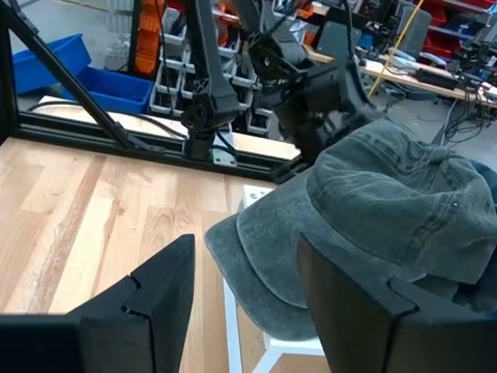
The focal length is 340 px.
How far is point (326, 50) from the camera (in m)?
2.099
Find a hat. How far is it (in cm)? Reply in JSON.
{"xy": [391, 198], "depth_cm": 25.1}
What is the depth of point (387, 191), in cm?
25.3
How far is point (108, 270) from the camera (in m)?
0.454
